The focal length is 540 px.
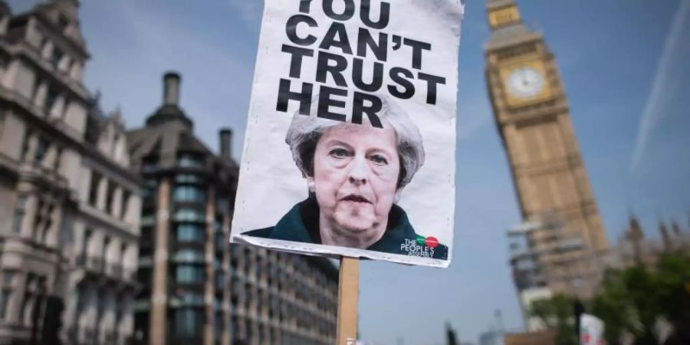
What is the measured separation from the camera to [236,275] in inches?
1693

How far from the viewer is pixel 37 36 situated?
24.7 meters

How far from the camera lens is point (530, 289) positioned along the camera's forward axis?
219 feet

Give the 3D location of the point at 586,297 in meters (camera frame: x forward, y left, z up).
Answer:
(54.31, -24.25, -12.53)

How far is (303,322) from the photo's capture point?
2206 inches

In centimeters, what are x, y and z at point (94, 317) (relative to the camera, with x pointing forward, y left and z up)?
(2709, 1256, -729)

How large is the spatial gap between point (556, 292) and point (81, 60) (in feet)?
169

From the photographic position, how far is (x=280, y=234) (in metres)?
3.49

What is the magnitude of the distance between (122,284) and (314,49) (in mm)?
28624

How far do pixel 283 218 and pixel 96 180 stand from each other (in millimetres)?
28602

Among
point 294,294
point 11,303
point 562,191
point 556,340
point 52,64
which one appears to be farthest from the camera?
point 562,191

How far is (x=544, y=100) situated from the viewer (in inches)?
3081

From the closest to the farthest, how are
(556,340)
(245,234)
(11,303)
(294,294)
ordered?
(245,234)
(11,303)
(556,340)
(294,294)

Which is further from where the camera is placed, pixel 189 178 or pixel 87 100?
pixel 189 178

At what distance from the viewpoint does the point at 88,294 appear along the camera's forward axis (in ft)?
88.6

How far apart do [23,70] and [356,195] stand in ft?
80.6

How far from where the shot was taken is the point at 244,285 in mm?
44375

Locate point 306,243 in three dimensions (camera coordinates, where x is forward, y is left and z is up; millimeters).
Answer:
(3537, 254, -464)

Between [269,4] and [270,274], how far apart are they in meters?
46.6

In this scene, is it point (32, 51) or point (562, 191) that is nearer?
point (32, 51)

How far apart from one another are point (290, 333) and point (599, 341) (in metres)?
43.6

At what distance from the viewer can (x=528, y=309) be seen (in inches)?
2109

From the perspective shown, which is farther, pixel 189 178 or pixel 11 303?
pixel 189 178
